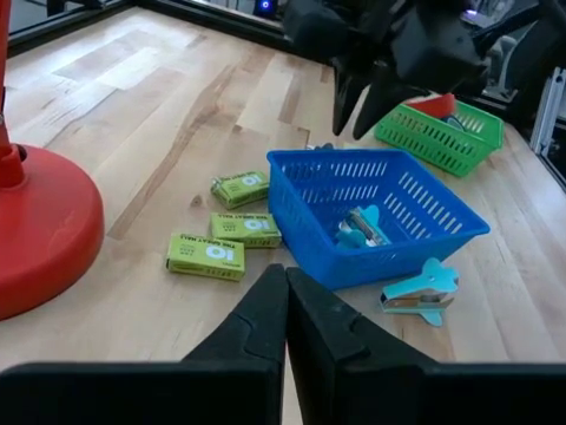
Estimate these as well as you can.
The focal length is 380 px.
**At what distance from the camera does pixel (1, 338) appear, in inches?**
Roughly 8.7 in.

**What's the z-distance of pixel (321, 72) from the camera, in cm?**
The depth is 73.5 cm.

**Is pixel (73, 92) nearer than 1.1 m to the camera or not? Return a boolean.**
True

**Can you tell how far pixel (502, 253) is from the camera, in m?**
I'd say 0.438 m.

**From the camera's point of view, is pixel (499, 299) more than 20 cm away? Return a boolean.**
True

